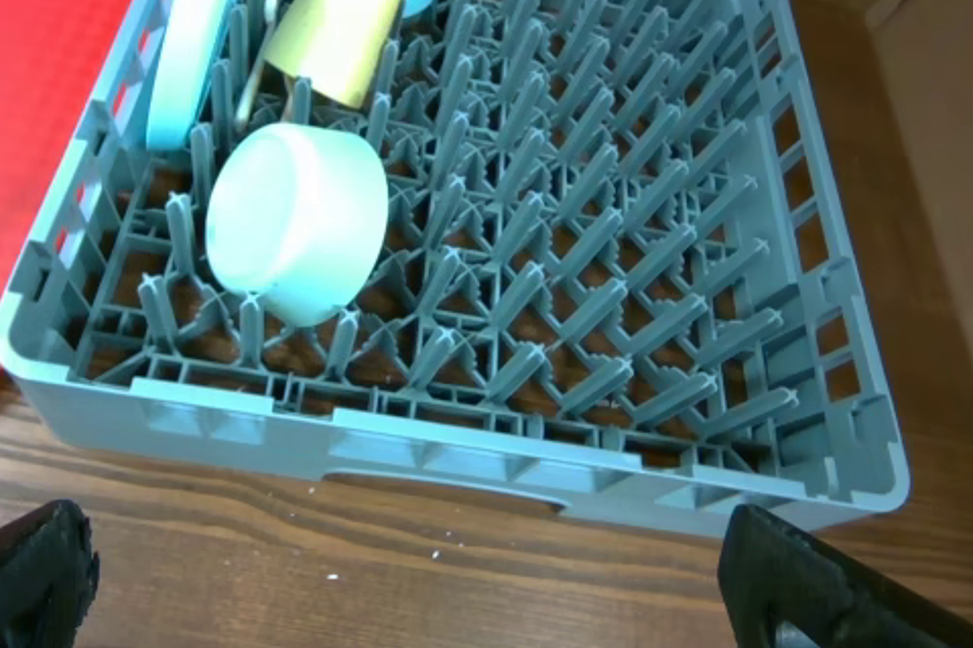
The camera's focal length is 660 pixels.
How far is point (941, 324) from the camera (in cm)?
55.6
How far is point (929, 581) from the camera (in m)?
0.447
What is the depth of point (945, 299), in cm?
57.2
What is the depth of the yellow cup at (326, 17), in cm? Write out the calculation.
Physical size ≈ 6.2 cm
Endpoints: (296, 0), (381, 49)
Apparent size = √((381 - 296)² + (49 - 0)²) = 98 px
Distance = focal length · physical size / apparent size = 660 · 6.2 / 98 = 41.8 cm
